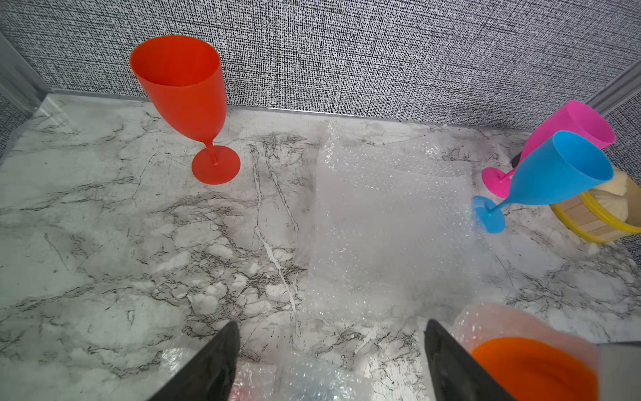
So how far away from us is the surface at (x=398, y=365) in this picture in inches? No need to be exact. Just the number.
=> 12
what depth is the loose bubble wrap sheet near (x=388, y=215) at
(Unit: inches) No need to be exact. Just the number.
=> 15
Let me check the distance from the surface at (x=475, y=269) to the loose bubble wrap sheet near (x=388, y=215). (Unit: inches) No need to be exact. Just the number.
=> 7
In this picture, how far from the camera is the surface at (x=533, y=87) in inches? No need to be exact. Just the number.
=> 20
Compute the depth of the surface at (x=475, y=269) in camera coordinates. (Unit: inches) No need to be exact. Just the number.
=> 15
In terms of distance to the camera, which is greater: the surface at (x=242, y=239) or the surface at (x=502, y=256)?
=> surface at (x=502, y=256)
